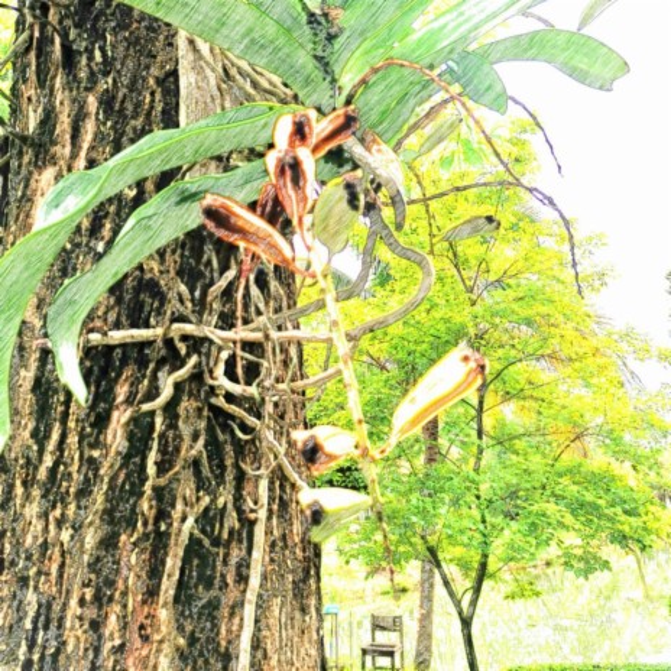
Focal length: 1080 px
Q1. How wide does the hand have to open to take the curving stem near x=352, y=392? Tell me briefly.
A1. Approximately 5mm.

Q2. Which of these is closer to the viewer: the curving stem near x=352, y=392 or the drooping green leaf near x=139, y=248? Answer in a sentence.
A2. The curving stem is nearer.

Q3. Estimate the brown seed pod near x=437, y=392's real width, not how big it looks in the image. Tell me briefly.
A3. Just about 16mm.

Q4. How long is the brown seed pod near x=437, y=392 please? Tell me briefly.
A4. 61mm end to end.

